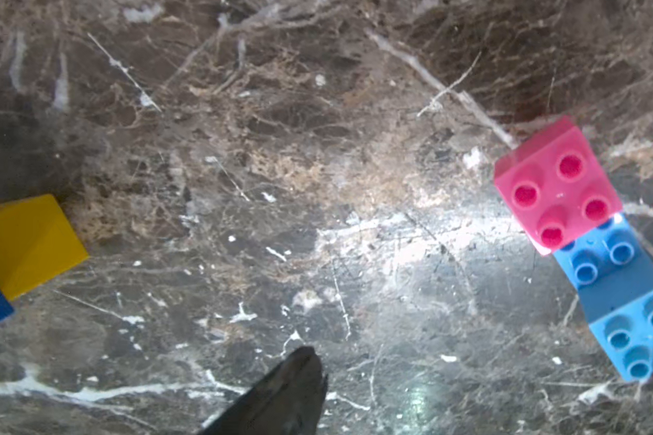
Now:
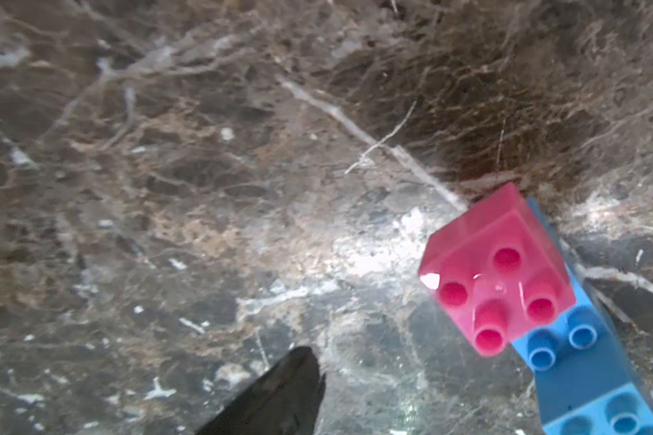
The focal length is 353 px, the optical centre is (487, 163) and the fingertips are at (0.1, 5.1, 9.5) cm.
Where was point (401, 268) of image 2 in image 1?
[460, 202]
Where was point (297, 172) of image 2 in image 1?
[376, 114]
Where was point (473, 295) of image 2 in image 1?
[541, 198]
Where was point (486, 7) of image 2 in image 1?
out of view
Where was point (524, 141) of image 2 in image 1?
[571, 88]
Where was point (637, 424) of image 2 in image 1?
out of view
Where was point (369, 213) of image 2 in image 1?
[435, 152]
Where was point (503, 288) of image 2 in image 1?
[564, 194]
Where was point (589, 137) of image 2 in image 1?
[627, 84]
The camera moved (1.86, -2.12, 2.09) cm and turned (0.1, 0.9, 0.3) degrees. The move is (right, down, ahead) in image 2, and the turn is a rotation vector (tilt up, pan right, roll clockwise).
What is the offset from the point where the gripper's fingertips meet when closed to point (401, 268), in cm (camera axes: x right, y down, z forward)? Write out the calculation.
Match in image 1: (460, 202)
Lens distortion: small
Without the rotation = (460, 202) rotated by (-0.1, -0.9, -0.3) degrees = (455, 203)
Parallax in y = 203 − 268 = -65 px
Pixels from centre = 203 − 163 = 40 px
Depth = (focal length × move down − pixels from centre × move ahead) / parallax = (353 × (-2.12) − 40 × 2.09) / (-65) = (-748.36 − 83.6) / (-65) = -831.96 / (-65) = 12.8 cm
Right of the camera ≈ -3.1 cm
Down from the camera ≈ 3.6 cm
From the fingertips = (right, down, depth) − fingertips = (-3.1, 3.6, 12.8) − (0.1, 5.1, 9.5) = (-3.2, -1.5, 3.3) cm
Is that point where the fingertips would close? no
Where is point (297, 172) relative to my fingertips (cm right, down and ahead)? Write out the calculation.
Match in image 1: (376, 114)
Lens distortion: small
Without the rotation = (376, 114) rotated by (-0.1, -0.9, -0.3) degrees = (370, 115)
Parallax in x = 370 − 297 = 73 px
Pixels from centre = 370 − 487 = -117 px
Depth = (focal length × move right − pixels from centre × move ahead) / parallax = (353 × 1.86 − (-117) × 2.09) / 73 = (656.58 − (-244.53)) / 73 = 901.11 / 73 = 12.3 cm
Right of the camera = (x − centre x) × depth / focal length = (297 − 487) × 12.3 / 353 = -6.6 cm
Down from the camera = (y − centre y) × depth / focal length = (172 − 163) × 12.3 / 353 = 0.3 cm
From the fingertips = (right, down, depth) − fingertips = (-6.6, 0.3, 12.3) − (0.1, 5.1, 9.5) = (-6.7, -4.8, 2.8) cm
Is that point where the fingertips would close? no
